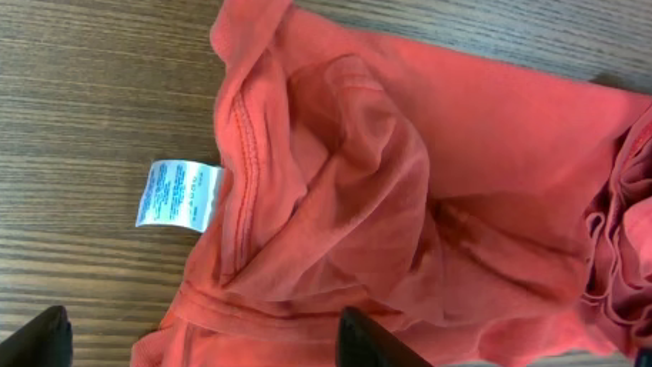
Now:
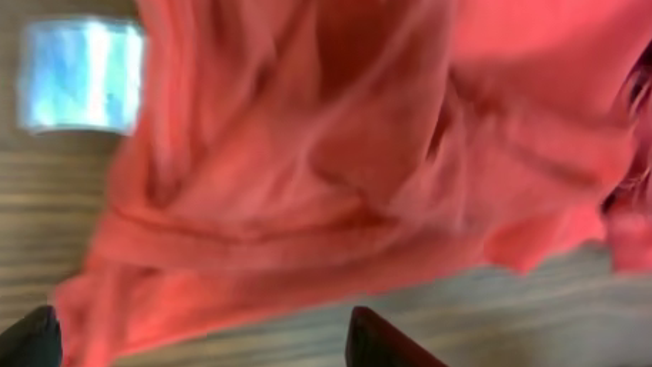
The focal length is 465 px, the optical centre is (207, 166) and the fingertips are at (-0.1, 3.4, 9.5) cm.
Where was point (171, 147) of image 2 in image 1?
[234, 246]
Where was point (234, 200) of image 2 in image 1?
[274, 286]
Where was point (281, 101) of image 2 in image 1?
[309, 223]
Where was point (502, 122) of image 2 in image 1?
[473, 247]
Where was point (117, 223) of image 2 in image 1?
[190, 295]
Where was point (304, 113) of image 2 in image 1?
[325, 232]
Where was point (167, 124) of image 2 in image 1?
[232, 232]
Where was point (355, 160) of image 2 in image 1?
[362, 266]
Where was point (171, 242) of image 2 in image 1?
[227, 312]
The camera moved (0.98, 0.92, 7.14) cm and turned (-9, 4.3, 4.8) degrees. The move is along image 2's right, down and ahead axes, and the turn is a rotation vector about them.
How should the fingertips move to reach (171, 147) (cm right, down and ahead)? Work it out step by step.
Same point in image 1: (234, 246)
Lens distortion: small
Corrected for the turn = (234, 246) rotated by (9, -4.3, -4.8) degrees = (202, 171)
Disparity in x = 202 - 171 = 31 px
Pixels from centre = 202 - 207 = -5 px
Depth = (focal length · move right - pixels from centre · move ahead) / disparity = (465 · 0.98 - (-5) · 7.14) / 31 = (455.7 - (-35.7)) / 31 = 491.4 / 31 = 15.9 cm
Right of the camera = (x - centre x) · depth / focal length = (171 - 207) · 15.9 / 465 = -1.2 cm
Down from the camera = (y - centre y) · depth / focal length = (147 - 166) · 15.9 / 465 = -0.6 cm
Offset = (right, down, depth) - fingertips = (-1.2, -0.6, 15.9) - (-0.1, 3.4, 9.5) = (-1.1, -4.0, 6.4) cm
Would closing now pinch that exact spot? no
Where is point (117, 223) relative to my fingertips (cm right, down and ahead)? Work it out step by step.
Same point in image 1: (190, 295)
Lens distortion: small
Corrected for the turn = (190, 295) rotated by (9, -4.3, -4.8) degrees = (164, 222)
Disparity in x = 164 - 117 = 47 px
Pixels from centre = 164 - 207 = -43 px
Depth = (focal length · move right - pixels from centre · move ahead) / disparity = (465 · 0.98 - (-43) · 7.14) / 47 = (455.7 - (-307.02)) / 47 = 762.72 / 47 = 16.2 cm
Right of the camera = (x - centre x) · depth / focal length = (117 - 207) · 16.2 / 465 = -3.1 cm
Down from the camera = (y - centre y) · depth / focal length = (223 - 166) · 16.2 / 465 = 2.0 cm
Offset = (right, down, depth) - fingertips = (-3.1, 2.0, 16.2) - (-0.1, 3.4, 9.5) = (-3.0, -1.4, 6.7) cm
Would closing now pinch that exact spot? no
